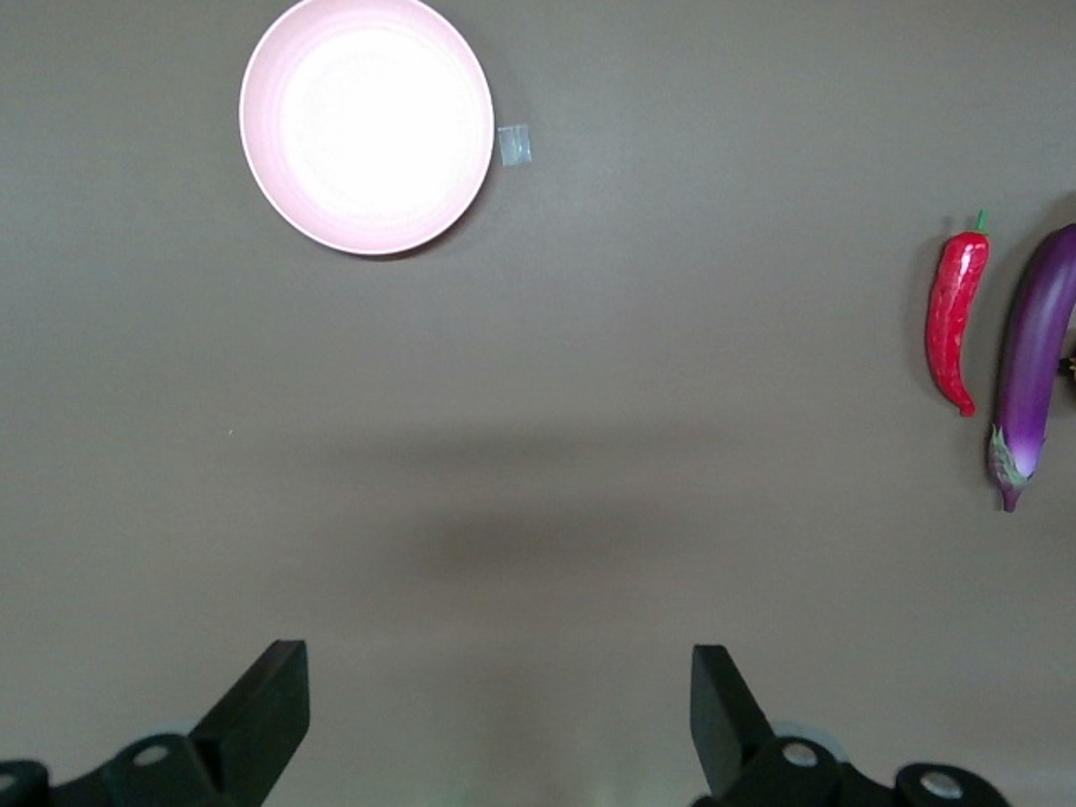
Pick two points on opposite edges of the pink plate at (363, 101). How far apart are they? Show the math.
Physical size ≈ 19.6 cm
Edge pixels: (241, 127), (493, 127)
Apparent size = 493 - 241 = 252 px
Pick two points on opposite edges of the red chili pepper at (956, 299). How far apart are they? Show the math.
Physical size ≈ 13.9 cm
Edge pixels: (947, 397), (963, 233)
Apparent size = √((963 - 947)² + (397 - 233)²) = 165 px
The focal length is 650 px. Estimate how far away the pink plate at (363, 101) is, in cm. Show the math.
Depth = focal length · physical size / apparent size = 650 · 19.6 / 252 = 50.6 cm
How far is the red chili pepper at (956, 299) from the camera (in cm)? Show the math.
Depth = focal length · physical size / apparent size = 650 · 13.9 / 165 = 54.8 cm
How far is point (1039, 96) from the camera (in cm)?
53.1
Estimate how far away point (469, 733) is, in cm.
63.5
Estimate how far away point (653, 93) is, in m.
0.527
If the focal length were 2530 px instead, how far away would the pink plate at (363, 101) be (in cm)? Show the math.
Depth = focal length · physical size / apparent size = 2530 · 19.6 / 252 = 196.8 cm
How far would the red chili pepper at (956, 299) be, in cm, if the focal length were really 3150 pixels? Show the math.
Depth = focal length · physical size / apparent size = 3150 · 13.9 / 165 = 265.4 cm
